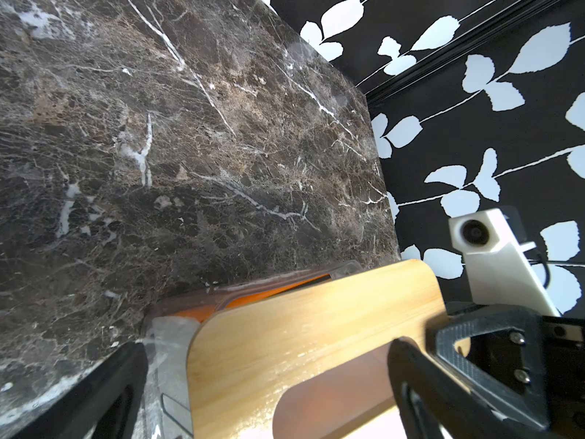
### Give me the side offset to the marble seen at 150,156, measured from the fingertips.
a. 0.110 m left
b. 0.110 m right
a

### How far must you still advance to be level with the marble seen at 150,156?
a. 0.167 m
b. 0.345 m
a

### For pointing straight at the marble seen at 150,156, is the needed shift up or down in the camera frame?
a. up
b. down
a

